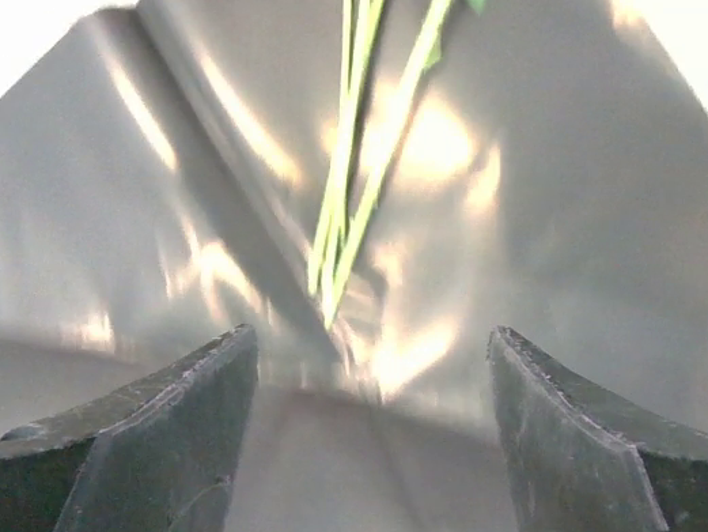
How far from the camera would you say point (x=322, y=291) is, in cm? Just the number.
36.3

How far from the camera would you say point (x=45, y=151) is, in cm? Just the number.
41.6

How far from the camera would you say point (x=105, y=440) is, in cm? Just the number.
7.4

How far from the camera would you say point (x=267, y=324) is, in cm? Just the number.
37.6

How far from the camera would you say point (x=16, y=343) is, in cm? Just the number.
43.7

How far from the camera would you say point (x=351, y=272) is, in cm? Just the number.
35.7

